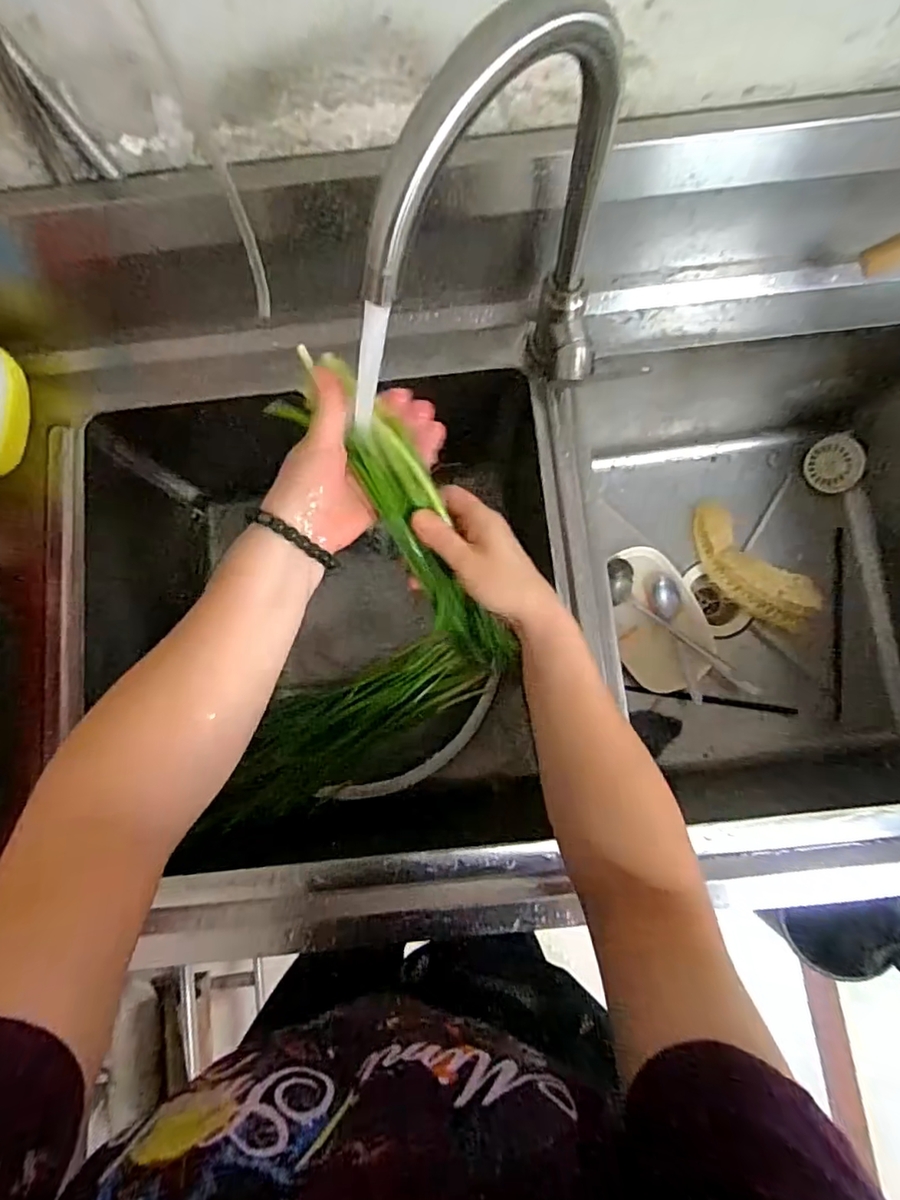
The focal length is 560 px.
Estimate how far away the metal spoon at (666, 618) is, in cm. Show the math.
Edges: (658, 573), (697, 702)
Physical size across the view ≈ 18.4 cm
Apparent size = √((697 − 658)² + (702 − 573)²) = 135 px
Distance = focal length × physical size ÷ apparent size = 560 × 18.4 ÷ 135 = 76.3 cm
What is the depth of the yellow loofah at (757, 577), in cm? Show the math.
Edges: (694, 510), (818, 612)
Physical size across the view ≈ 22.2 cm
Apparent size = √((818 − 694)² + (612 − 510)²) = 161 px
Distance = focal length × physical size ÷ apparent size = 560 × 22.2 ÷ 161 = 77.2 cm
